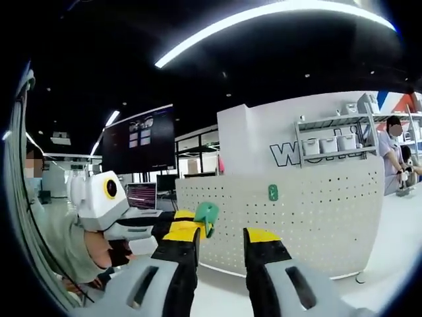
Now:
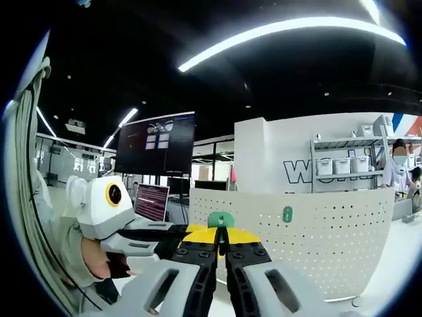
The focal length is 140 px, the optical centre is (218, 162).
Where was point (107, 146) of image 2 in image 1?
[94, 153]
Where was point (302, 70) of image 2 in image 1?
[281, 55]
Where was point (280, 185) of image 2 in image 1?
[268, 169]
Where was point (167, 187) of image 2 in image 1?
[155, 183]
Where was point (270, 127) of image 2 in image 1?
[253, 113]
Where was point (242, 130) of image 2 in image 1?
[225, 119]
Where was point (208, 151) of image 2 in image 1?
[194, 144]
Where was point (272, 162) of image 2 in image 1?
[258, 147]
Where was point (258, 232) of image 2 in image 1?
[246, 213]
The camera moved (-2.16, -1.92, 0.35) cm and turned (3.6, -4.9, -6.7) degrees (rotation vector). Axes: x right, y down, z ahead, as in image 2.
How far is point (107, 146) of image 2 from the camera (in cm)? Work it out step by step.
Same point in image 1: (94, 153)
Lens distortion: too large to triangulate
Depth by eye ≈ 437.0 cm
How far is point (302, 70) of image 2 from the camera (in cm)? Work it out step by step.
Same point in image 1: (281, 55)
Lens distortion: too large to triangulate
Depth by eye ≈ 165.9 cm
